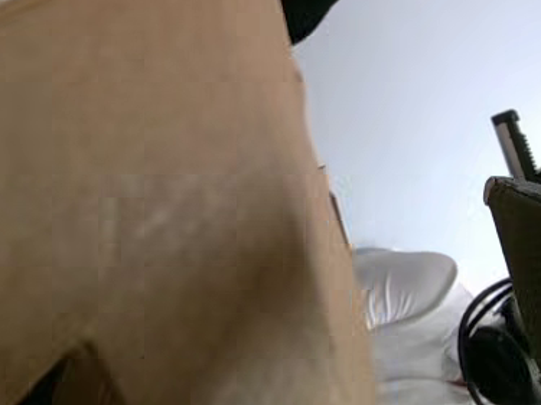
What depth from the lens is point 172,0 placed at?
0.195 feet

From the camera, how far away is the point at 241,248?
0.067 m

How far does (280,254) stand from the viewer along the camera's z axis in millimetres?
72

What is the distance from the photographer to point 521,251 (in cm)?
9.2

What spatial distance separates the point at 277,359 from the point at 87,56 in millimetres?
43

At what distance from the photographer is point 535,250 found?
8.7 cm

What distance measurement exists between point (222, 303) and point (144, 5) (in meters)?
0.034

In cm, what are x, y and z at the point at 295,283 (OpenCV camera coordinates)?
(0.3, 1.0, 7.5)

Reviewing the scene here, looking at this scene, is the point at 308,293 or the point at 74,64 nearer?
the point at 74,64

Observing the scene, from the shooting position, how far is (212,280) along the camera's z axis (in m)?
0.063

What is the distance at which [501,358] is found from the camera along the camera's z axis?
41.7cm

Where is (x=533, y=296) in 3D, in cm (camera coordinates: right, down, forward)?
(3.9, 1.4, 8.9)

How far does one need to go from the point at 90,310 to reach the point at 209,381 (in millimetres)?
17

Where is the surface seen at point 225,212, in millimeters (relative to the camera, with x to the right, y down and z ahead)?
(-5, 1, 64)

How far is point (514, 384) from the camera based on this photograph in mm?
417

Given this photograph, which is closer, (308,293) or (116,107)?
(116,107)

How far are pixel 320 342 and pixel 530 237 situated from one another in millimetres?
36

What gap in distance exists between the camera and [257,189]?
0.224ft

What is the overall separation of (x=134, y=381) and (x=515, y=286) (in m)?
0.065
